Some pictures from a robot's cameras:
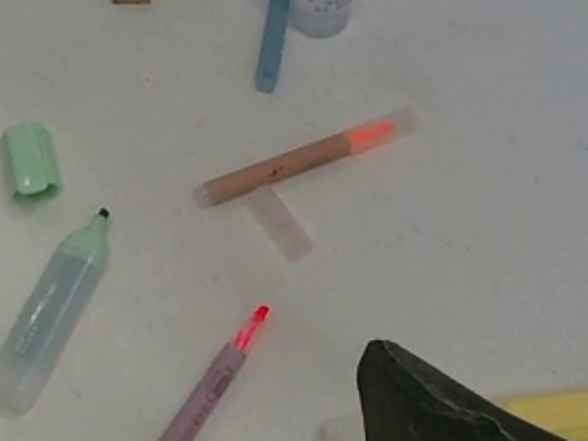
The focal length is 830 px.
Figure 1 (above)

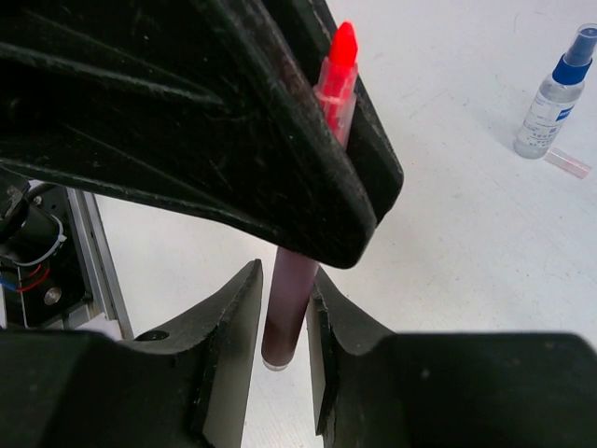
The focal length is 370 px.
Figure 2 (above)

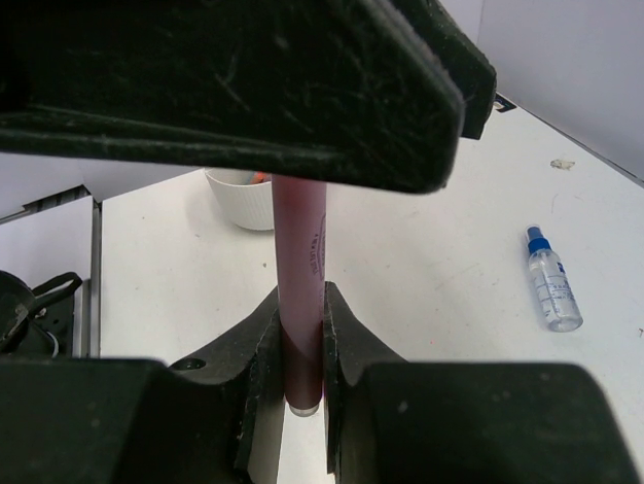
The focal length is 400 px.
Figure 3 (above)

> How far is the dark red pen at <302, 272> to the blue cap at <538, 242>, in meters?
0.433
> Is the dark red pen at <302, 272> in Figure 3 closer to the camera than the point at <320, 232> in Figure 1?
yes
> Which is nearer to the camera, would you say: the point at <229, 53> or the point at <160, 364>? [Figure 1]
point at <160, 364>
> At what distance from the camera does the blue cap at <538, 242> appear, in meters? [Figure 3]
0.452
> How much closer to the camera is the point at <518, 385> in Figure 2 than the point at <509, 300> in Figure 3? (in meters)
0.402
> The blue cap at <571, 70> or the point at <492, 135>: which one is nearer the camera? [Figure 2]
blue cap at <571, 70>
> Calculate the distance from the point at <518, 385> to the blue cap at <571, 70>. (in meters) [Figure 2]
0.356
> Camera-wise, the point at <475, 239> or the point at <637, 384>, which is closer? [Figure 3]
point at <637, 384>
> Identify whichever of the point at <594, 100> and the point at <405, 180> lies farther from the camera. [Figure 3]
point at <594, 100>
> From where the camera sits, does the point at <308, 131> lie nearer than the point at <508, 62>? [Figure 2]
yes
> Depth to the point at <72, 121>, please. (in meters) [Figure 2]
0.078
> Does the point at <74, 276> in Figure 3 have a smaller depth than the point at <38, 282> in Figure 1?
no
